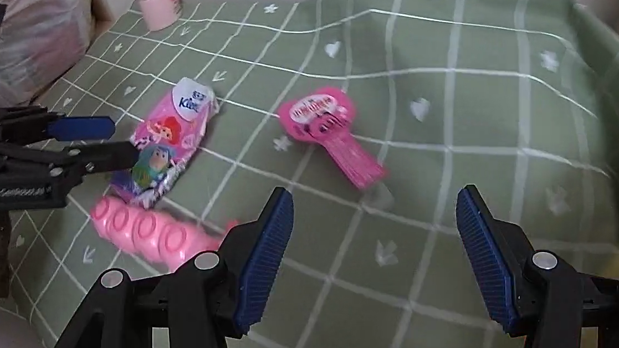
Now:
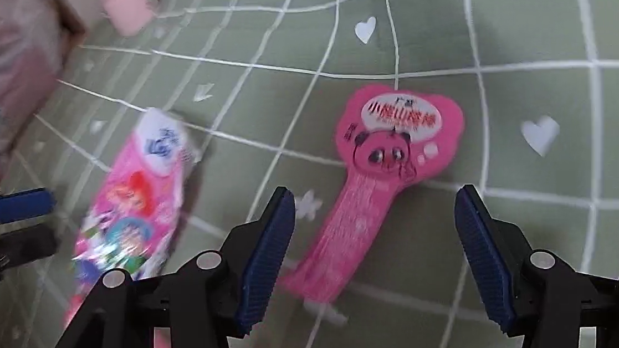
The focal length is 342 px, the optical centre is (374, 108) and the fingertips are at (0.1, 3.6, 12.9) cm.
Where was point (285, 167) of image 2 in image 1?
[272, 123]
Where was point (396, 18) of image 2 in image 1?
[351, 42]
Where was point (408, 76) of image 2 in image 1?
[353, 78]
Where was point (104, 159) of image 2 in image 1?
[134, 112]
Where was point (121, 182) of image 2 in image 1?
[157, 121]
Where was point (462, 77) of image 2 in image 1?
[383, 78]
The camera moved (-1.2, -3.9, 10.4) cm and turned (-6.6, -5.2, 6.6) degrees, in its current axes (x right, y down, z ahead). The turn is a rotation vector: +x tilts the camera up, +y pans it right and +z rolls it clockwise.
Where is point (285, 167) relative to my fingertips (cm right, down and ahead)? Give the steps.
Same point in image 1: (272, 123)
Lens distortion: small
With the camera's turn undone = (272, 123) rotated by (6.6, 5.2, -6.6) degrees = (305, 93)
Disparity in y = 93 - 167 = -74 px
Pixels from centre = 93 - 108 = -15 px
Depth = (focal length * move down - pixels from centre * move ahead) / disparity = (342 * (-3.9) - (-15) * 10.4) / (-74) = (-1333.8 - (-156)) / (-74) = -1177.8 / (-74) = 15.9 cm
Right of the camera: about -4.3 cm
Down from the camera: about 2.8 cm
Offset = (right, down, depth) - fingertips = (-4.3, 2.8, 15.9) - (0.1, 3.6, 12.9) = (-4.4, -0.8, 3.0) cm
Between the fingers? no
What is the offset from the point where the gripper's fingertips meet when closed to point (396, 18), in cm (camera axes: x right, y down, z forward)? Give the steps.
Same point in image 1: (351, 42)
Lens distortion: small
With the camera's turn undone = (351, 42) rotated by (6.6, 5.2, -6.6) degrees = (372, 2)
Disparity in x = 372 - 396 = -24 px
Pixels from centre = 372 - 374 = -2 px
Depth = (focal length * move right - pixels from centre * move ahead) / disparity = (342 * (-1.2) - (-2) * 10.4) / (-24) = (-410.4 - (-20.8)) / (-24) = -389.6 / (-24) = 16.2 cm
Right of the camera = (x - centre x) * depth / focal length = (396 - 374) * 16.2 / 342 = 1.0 cm
Down from the camera = (y - centre y) * depth / focal length = (18 - 108) * 16.2 / 342 = -4.3 cm
Offset = (right, down, depth) - fingertips = (1.0, -4.3, 16.2) - (0.1, 3.6, 12.9) = (0.9, -7.9, 3.3) cm
Between the fingers? no
